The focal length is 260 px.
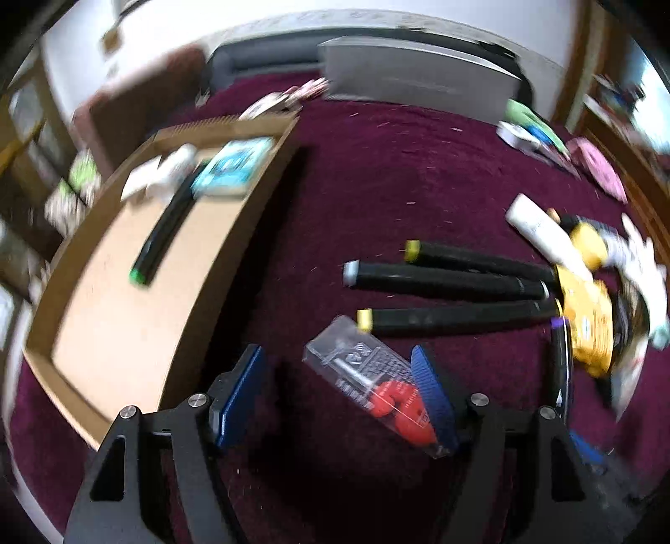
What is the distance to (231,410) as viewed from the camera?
0.231 feet

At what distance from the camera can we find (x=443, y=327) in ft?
0.412

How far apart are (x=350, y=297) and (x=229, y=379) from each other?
0.268 ft

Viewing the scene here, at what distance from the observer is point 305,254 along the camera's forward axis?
16.1 centimetres

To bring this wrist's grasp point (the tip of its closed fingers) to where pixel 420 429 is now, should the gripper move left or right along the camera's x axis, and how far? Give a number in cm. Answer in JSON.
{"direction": "right", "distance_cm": 3.7}

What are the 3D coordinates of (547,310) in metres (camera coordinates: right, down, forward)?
(0.134, 0.018, 0.122)

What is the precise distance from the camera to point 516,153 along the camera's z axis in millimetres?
243

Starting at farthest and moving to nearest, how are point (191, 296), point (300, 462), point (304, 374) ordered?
1. point (191, 296)
2. point (304, 374)
3. point (300, 462)

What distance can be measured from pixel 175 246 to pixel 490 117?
43.3cm

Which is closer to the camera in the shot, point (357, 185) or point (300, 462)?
point (300, 462)

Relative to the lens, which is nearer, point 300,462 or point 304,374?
point 300,462

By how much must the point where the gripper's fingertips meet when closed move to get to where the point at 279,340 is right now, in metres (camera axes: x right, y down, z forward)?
(-0.030, -0.004, 0.001)

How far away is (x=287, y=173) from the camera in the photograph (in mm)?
209

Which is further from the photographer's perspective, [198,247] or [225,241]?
[198,247]

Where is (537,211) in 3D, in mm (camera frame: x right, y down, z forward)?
(158, -56, 150)

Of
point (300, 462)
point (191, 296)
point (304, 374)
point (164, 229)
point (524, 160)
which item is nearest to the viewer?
point (300, 462)

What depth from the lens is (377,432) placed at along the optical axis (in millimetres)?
106

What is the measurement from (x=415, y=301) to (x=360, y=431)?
0.077 m

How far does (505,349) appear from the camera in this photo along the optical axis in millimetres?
123

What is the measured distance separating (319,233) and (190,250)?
94 mm

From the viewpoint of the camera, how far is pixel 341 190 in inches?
7.62

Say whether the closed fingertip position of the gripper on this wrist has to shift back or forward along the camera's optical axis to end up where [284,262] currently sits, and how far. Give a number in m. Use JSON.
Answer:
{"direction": "forward", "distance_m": 0.028}

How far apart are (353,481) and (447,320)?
0.094 meters

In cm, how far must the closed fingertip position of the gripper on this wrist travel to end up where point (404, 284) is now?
5.2

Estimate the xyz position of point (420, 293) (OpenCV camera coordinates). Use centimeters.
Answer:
(4.8, 0.6, 14.3)

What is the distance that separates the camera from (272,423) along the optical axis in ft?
0.358

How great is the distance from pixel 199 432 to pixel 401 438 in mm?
90
